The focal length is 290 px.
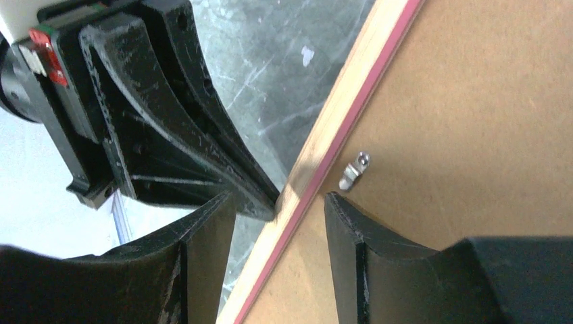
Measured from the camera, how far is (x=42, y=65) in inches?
3.87

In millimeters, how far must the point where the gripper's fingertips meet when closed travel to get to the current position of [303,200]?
19

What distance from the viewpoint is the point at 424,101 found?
0.119 metres

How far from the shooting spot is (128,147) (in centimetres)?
13.9

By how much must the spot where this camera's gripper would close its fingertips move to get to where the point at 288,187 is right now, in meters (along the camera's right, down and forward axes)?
(0.004, -0.004, 0.018)

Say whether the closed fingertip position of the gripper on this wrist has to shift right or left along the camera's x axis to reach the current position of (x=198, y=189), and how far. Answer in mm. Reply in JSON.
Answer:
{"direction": "left", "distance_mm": 47}

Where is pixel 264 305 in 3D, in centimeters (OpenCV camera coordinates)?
(-1.9, 10.0, 20.1)

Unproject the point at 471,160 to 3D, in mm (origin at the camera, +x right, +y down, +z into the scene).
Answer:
(66, 0, 106)

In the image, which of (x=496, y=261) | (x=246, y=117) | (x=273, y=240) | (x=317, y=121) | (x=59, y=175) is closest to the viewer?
(x=496, y=261)

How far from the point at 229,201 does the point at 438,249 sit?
0.294 ft

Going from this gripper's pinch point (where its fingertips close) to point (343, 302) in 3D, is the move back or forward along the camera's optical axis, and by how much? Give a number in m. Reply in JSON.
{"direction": "back", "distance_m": 0.050}

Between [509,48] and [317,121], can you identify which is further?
[317,121]

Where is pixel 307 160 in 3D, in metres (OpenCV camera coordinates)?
(0.008, 0.000, 0.156)

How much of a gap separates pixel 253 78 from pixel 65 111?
0.131 meters

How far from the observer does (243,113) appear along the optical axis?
0.236 meters

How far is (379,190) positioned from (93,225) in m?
0.681

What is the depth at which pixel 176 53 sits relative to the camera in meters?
0.130

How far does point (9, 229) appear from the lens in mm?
523

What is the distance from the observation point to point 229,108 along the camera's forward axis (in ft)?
0.832

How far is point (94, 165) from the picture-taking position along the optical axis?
0.146m

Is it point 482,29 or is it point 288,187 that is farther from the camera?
point 288,187

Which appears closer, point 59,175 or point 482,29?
point 482,29

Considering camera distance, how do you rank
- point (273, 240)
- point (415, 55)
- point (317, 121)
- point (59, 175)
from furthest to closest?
1. point (59, 175)
2. point (273, 240)
3. point (317, 121)
4. point (415, 55)

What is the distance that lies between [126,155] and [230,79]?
0.133 m

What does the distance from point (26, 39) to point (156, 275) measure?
9.7cm

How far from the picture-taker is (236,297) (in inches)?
8.49
